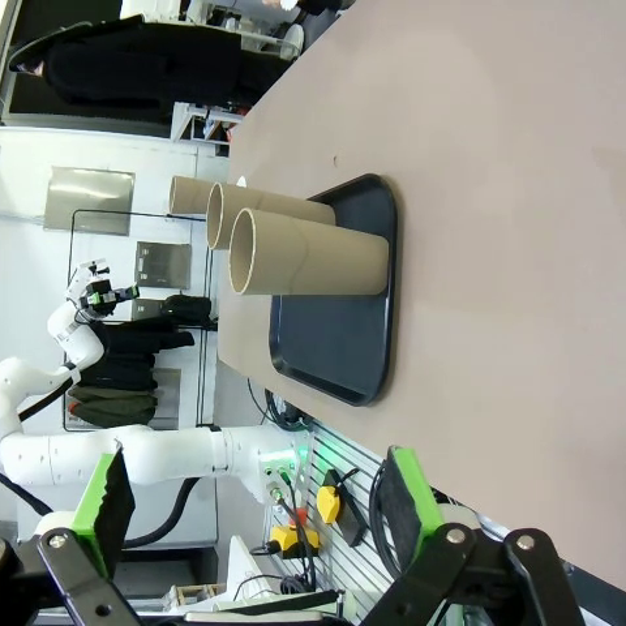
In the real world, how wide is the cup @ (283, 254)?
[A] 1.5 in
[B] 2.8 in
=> B
